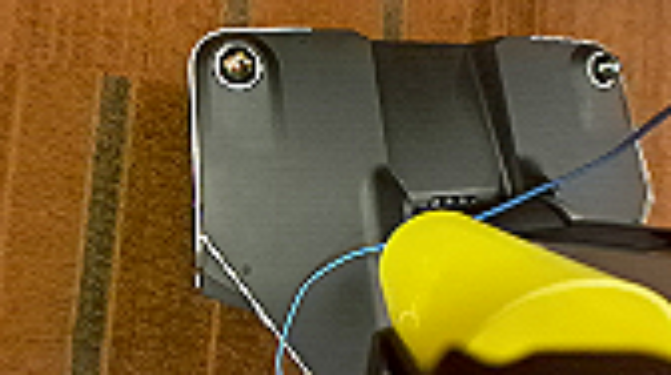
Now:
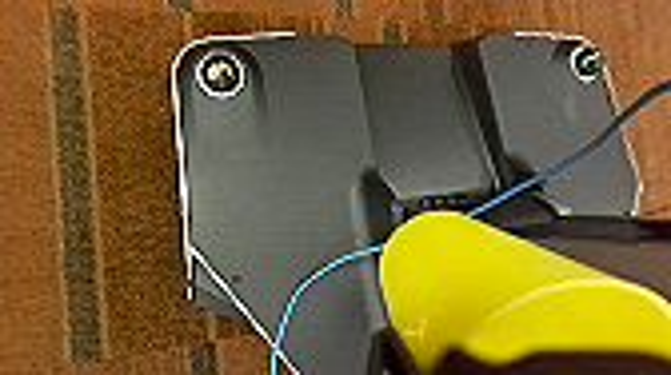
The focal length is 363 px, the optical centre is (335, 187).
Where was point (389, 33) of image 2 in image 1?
hidden
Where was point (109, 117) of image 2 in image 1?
[143, 189]
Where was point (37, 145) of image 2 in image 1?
[69, 209]
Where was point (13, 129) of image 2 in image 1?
[49, 190]
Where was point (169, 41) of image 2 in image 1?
hidden
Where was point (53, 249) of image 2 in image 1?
[66, 314]
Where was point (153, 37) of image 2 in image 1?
hidden
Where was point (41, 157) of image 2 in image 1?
[71, 221]
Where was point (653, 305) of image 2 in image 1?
on the gripper
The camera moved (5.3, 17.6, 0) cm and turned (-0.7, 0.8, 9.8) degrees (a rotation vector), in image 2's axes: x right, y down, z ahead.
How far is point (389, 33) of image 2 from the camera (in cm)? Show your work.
Same point in image 1: hidden, so can't triangulate
Depth by eye ≈ 78.4 cm
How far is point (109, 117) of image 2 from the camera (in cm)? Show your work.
Same point in image 1: (143, 189)
Lens distortion: small
Corrected for the turn = (143, 189) rotated by (0.7, -0.8, -9.8) degrees = (139, 218)
Parallax in y = 218 - 117 = 101 px
Pixels from centre = 218 - 187 = 31 px
Depth = (focal length × move down - pixels from centre × move ahead) / parallax = (363 × 17.6 - 31 × 0) / 101 = (6388.8 - 0) / 101 = 6388.8 / 101 = 63.3 cm
